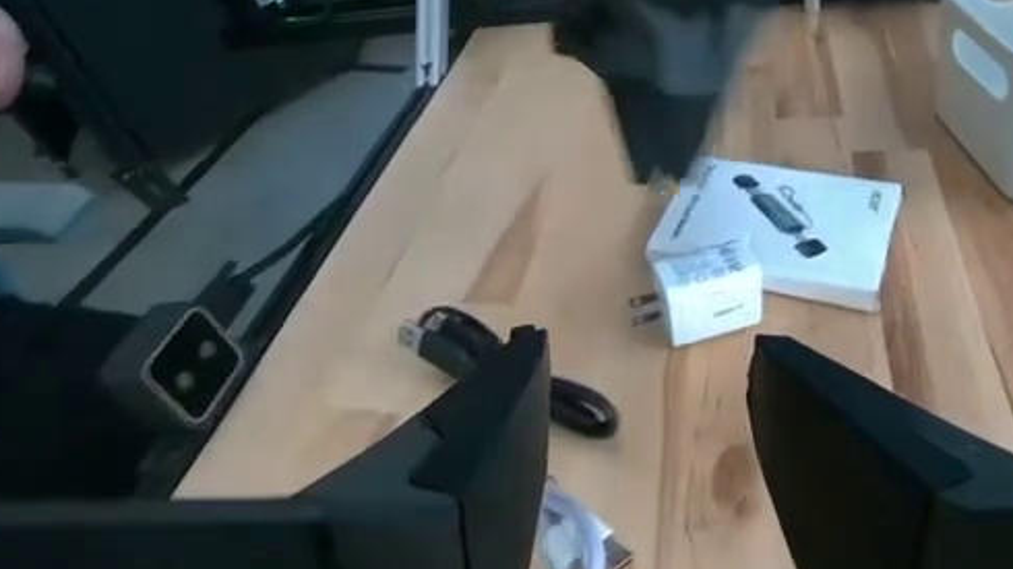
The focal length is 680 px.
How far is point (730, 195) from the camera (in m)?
0.37
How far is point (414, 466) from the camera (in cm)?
6.3
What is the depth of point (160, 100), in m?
2.28
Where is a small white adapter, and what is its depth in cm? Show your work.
Pixel: (712, 276)
Edges: (659, 303), (762, 280)
Apparent size = √((762 - 659)² + (303 - 280)²) = 106 px
Physical size ≈ 4.8 cm
Depth = focal length × physical size / apparent size = 680 × 4.8 / 106 = 30.8 cm
